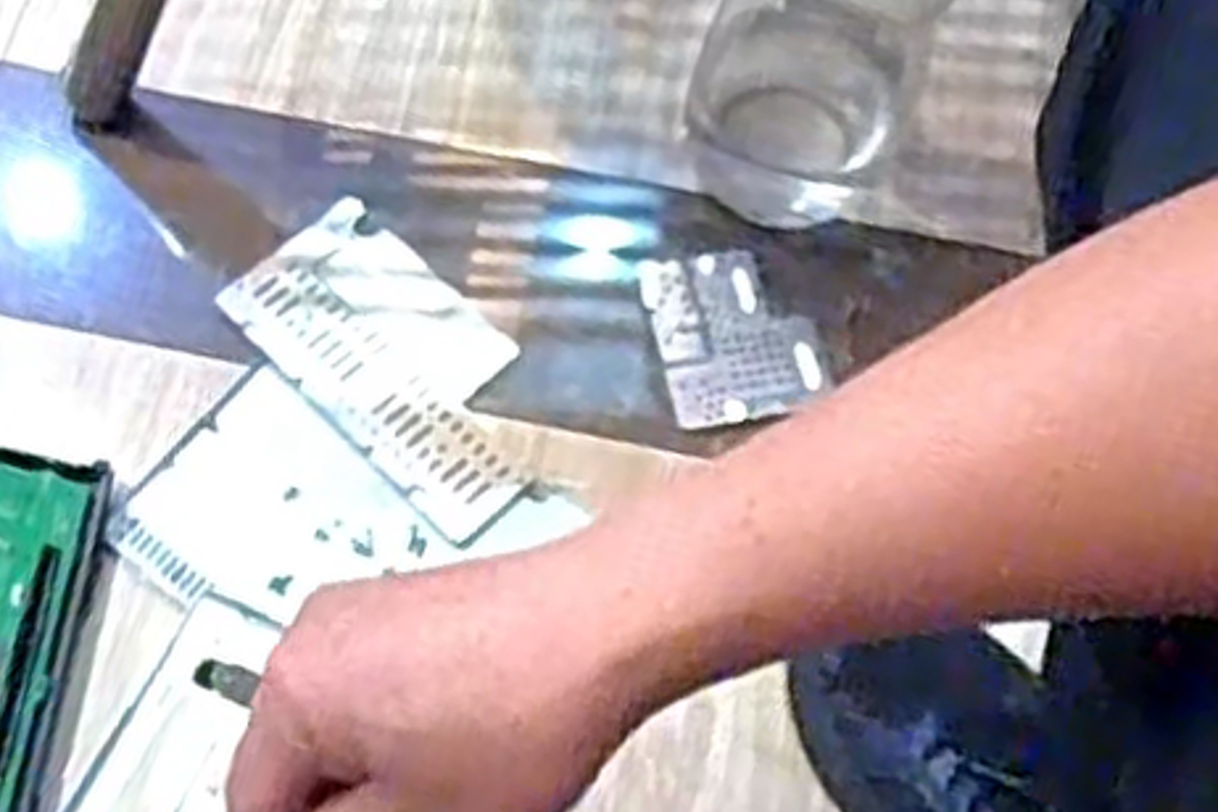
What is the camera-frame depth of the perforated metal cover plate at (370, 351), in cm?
82.9
